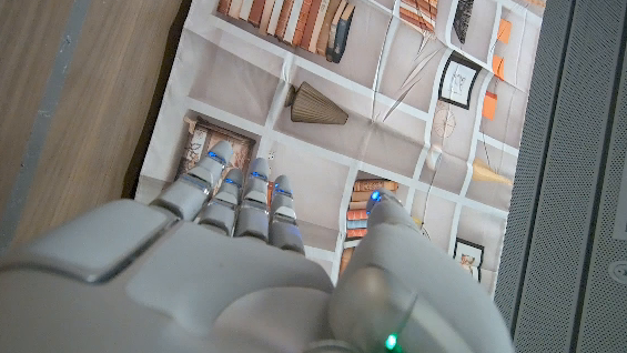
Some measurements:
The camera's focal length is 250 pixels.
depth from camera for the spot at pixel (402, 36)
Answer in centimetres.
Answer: 55.9cm.
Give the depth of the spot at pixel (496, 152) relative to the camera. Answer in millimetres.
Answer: 655mm.
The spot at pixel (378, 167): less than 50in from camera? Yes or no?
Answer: Yes.
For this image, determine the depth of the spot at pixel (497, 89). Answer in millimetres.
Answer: 657mm.
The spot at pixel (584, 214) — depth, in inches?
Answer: 40.1in.
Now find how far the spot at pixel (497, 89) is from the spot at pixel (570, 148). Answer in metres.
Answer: 0.756m.
